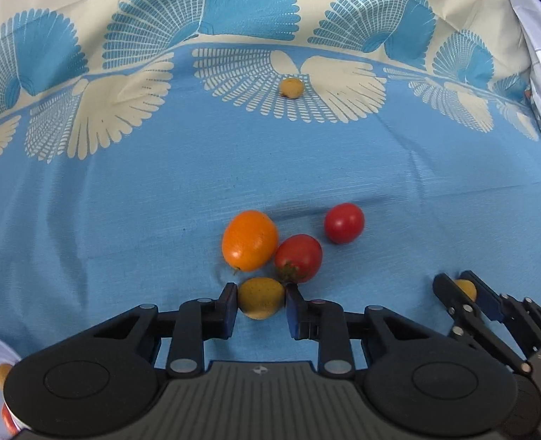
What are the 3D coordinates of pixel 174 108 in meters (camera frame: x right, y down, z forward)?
(-0.103, -0.123, 0.255)

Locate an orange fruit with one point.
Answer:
(249, 240)

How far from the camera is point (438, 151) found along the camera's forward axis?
258 millimetres

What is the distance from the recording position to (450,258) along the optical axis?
0.613 ft

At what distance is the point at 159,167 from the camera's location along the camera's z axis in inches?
8.37

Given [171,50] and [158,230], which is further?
[171,50]

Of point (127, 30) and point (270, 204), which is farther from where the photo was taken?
point (127, 30)

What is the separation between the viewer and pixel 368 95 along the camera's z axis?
0.298 metres

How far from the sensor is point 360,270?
17.8 cm

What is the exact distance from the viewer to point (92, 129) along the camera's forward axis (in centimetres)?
22.5

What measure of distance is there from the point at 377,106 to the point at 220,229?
24.7 cm

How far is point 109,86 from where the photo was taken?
0.251 meters

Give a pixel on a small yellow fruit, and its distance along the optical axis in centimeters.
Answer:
[261,297], 13.4 centimeters

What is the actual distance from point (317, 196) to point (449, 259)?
129mm

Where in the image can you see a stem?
(291, 271)

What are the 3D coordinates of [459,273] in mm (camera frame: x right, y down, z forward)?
(162, 44, 179)

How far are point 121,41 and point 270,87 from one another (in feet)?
0.703

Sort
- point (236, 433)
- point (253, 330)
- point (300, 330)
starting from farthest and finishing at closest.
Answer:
point (253, 330)
point (300, 330)
point (236, 433)

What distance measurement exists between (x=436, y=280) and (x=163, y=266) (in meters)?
0.202

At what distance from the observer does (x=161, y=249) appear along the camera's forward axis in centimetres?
17.4
